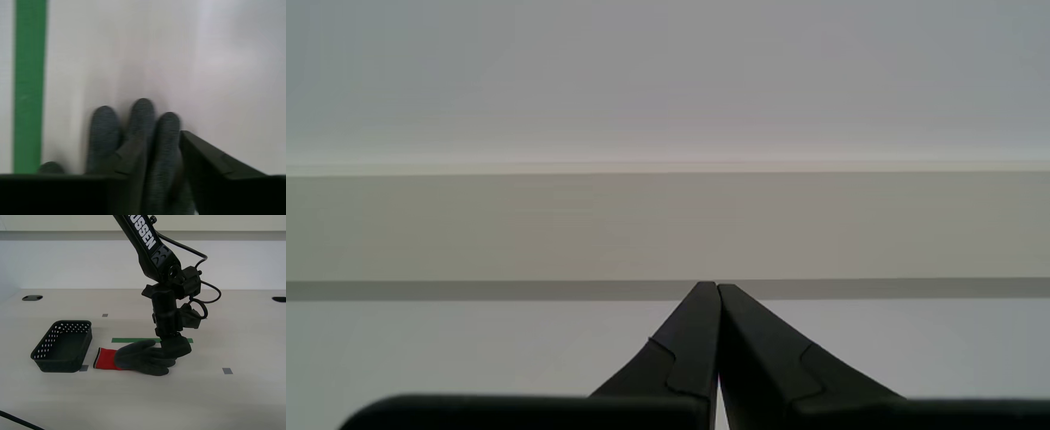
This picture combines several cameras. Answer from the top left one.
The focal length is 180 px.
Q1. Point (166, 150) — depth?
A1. 13.4 centimetres.

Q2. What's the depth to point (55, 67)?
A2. 14.5 centimetres.

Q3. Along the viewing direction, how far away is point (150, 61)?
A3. 14.8 centimetres.

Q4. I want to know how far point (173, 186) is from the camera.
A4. 14.4 centimetres.

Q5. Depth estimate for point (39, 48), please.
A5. 14.2 centimetres.

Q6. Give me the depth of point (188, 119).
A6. 15.9 centimetres.

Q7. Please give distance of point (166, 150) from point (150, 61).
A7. 7.4 centimetres.

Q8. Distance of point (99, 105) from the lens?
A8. 15.2 centimetres.

